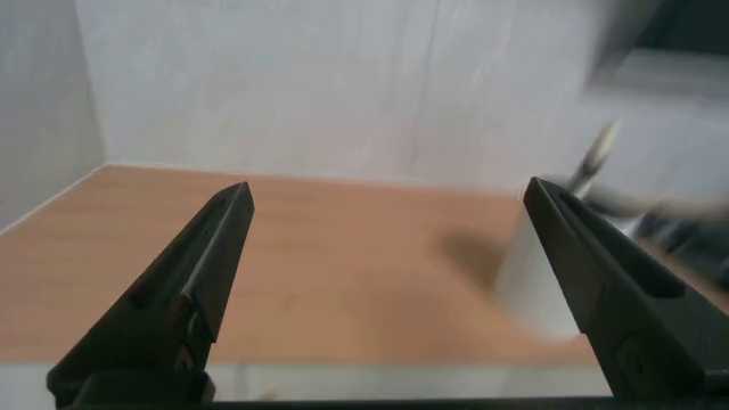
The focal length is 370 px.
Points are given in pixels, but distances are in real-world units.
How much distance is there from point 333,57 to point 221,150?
1.193 feet

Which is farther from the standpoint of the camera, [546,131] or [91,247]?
[546,131]

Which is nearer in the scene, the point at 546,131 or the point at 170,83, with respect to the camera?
the point at 170,83

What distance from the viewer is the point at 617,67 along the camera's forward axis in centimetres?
87.8

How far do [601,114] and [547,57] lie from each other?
0.828 feet

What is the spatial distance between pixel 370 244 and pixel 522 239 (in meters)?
0.28

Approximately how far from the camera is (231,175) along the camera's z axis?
932mm

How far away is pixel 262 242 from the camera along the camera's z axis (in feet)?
2.23

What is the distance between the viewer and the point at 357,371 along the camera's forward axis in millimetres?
485

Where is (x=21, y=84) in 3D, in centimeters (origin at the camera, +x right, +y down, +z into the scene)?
(-60.3, -21.5, 63.7)

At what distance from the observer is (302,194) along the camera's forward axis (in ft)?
2.94

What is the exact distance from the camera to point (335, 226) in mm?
773

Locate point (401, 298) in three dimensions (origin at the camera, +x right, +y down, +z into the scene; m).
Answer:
(0.057, 0.144, 0.581)

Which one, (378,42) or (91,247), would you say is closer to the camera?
(91,247)

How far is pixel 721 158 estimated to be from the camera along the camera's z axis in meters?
1.16

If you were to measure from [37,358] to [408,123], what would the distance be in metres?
0.83

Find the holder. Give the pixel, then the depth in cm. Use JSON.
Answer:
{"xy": [535, 279], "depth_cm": 54.0}

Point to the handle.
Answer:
(594, 154)

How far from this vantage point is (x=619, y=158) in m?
1.10
